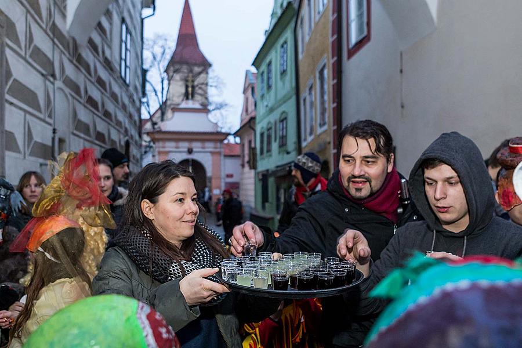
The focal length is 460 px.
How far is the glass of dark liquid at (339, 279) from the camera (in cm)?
193.1
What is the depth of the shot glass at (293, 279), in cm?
199.1
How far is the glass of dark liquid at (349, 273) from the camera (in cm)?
198.7
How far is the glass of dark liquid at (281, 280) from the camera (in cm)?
195.3
